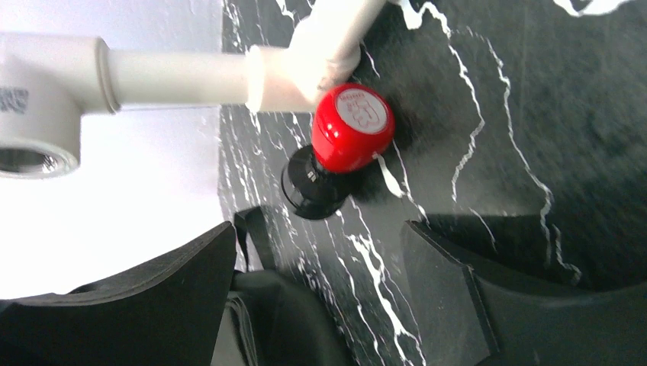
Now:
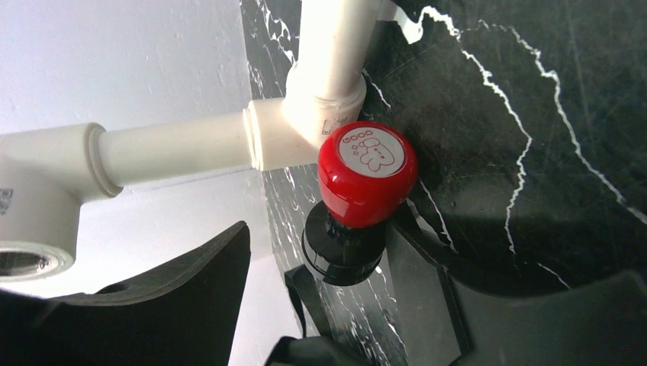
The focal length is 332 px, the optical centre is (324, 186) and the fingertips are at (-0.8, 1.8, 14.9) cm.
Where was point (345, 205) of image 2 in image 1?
[332, 151]
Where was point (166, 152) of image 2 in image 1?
[173, 81]
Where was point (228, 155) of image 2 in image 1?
[228, 93]
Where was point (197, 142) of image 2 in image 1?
[204, 76]
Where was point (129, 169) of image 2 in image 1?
[135, 90]
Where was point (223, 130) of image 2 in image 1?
[228, 69]
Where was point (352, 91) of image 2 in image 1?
[350, 57]
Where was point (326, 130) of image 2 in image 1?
[321, 86]
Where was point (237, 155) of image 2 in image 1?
[236, 95]
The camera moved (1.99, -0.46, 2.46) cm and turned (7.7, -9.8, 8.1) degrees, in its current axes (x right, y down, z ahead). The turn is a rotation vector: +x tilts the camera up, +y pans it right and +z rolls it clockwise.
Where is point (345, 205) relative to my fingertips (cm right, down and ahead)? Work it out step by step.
In image 1: (332, 151)
Lens distortion: small
With the camera's turn undone = (332, 151) rotated by (-7.7, 9.8, -8.1) degrees = (387, 191)
Disparity in x = 387 - 345 = 42 px
Pixels from centre = 387 - 324 = 63 px
Depth = (focal length * move right - pixels from centre * move ahead) / disparity = (332 * 1.99 - 63 * 2.46) / 42 = (660.68 - 154.98) / 42 = 505.7 / 42 = 12.0 cm
Right of the camera = (x - centre x) * depth / focal length = (345 - 324) * 12.0 / 332 = 0.8 cm
Down from the camera = (y - centre y) * depth / focal length = (205 - 186) * 12.0 / 332 = 0.7 cm
Offset = (right, down, depth) - fingertips = (0.8, 0.7, 12.0) - (-0.8, 1.8, 14.9) = (1.6, -1.1, -2.9) cm
Is that point where the fingertips would close? no
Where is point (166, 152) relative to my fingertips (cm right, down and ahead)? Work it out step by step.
In image 1: (173, 81)
Lens distortion: small
With the camera's turn undone = (173, 81) rotated by (-7.7, 9.8, -8.1) degrees = (231, 149)
Disparity in x = 231 - 166 = 65 px
Pixels from centre = 231 - 324 = -93 px
Depth = (focal length * move right - pixels from centre * move ahead) / disparity = (332 * 1.99 - (-93) * 2.46) / 65 = (660.68 - (-228.78)) / 65 = 889.46 / 65 = 13.7 cm
Right of the camera = (x - centre x) * depth / focal length = (166 - 324) * 13.7 / 332 = -6.5 cm
Down from the camera = (y - centre y) * depth / focal length = (152 - 186) * 13.7 / 332 = -1.4 cm
Offset = (right, down, depth) - fingertips = (-6.5, -1.4, 13.7) - (-0.8, 1.8, 14.9) = (-5.7, -3.2, -1.2) cm
Is that point where the fingertips would close? no
